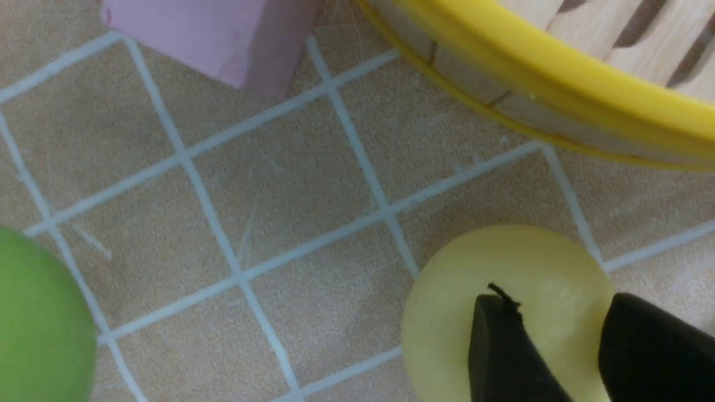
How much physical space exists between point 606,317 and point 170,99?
0.132 metres

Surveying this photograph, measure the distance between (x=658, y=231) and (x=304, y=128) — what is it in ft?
0.348

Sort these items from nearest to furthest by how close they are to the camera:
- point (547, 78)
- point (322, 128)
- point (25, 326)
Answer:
point (547, 78), point (25, 326), point (322, 128)

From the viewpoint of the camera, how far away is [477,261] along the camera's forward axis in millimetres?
124

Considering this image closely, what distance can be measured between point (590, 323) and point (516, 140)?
0.181ft

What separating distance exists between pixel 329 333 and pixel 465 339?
0.159 feet

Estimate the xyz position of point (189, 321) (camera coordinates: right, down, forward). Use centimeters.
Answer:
(-5.4, 3.6, 15.9)

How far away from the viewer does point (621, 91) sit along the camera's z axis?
0.257ft

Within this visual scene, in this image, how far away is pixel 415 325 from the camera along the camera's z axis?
0.130 m

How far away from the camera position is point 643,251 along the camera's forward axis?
0.145m

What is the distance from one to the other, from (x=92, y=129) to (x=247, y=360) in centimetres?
8.7

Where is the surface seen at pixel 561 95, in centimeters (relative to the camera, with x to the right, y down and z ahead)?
(3.2, -1.8, 8.2)

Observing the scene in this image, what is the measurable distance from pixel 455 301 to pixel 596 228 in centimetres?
5.3

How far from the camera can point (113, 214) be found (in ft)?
0.520

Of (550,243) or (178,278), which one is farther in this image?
(178,278)

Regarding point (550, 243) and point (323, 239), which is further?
point (323, 239)

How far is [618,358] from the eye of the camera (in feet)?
0.347

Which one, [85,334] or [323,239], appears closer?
[85,334]

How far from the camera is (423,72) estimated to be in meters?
0.144

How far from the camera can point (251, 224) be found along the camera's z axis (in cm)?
15.5

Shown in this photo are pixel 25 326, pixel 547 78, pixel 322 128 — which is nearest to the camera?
pixel 547 78

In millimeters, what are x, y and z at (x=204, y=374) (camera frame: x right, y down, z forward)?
(-49, 53, 160)

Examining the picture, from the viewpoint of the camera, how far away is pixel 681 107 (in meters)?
0.078
